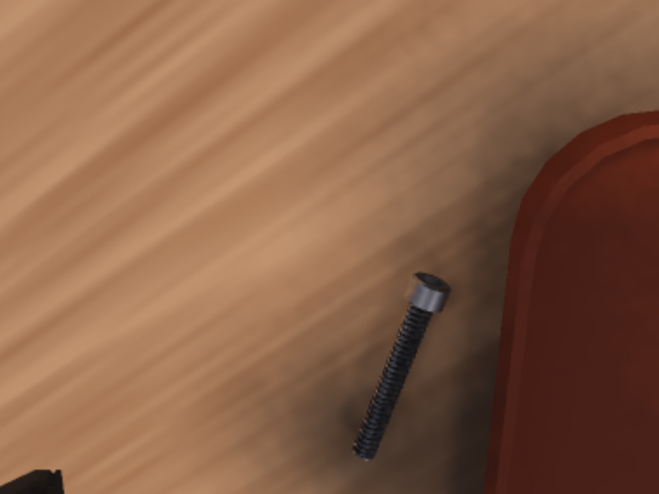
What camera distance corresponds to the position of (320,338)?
0.539 feet

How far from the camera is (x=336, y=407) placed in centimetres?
16.9

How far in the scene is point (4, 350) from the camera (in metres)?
0.168

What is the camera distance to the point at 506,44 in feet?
0.481

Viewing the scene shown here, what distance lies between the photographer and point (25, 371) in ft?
0.555

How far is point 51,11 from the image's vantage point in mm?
149

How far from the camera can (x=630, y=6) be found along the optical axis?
144 mm

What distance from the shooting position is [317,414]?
16.9 cm

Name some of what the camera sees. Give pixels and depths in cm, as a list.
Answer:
- bolt (400, 359): 15.8 cm
